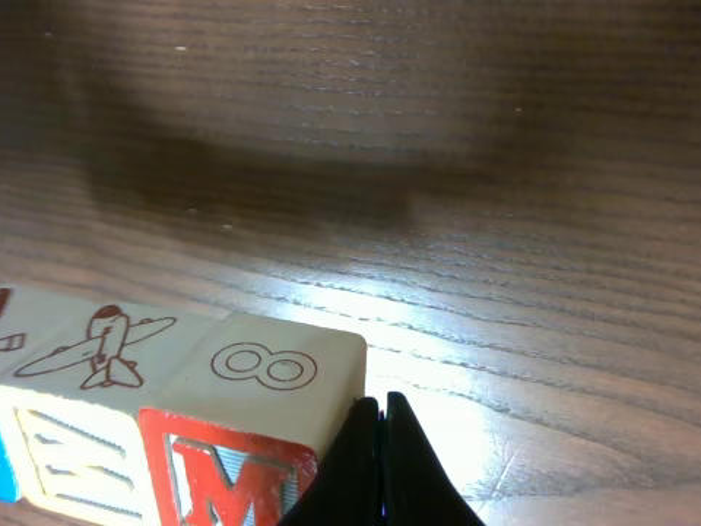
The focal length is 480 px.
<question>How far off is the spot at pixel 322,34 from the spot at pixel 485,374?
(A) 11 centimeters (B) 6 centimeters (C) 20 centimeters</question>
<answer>(A) 11 centimeters</answer>
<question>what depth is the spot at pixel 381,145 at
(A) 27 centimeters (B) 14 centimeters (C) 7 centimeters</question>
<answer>(B) 14 centimeters</answer>
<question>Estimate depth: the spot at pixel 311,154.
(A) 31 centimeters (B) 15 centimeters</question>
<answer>(B) 15 centimeters</answer>
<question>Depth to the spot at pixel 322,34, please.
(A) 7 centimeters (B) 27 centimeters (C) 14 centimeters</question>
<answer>(C) 14 centimeters</answer>
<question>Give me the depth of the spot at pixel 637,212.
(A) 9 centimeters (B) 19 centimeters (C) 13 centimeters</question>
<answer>(C) 13 centimeters</answer>
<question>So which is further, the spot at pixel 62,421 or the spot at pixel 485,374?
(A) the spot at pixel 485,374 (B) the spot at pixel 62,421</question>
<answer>(A) the spot at pixel 485,374</answer>
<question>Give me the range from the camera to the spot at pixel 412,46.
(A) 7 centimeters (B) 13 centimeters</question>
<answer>(B) 13 centimeters</answer>
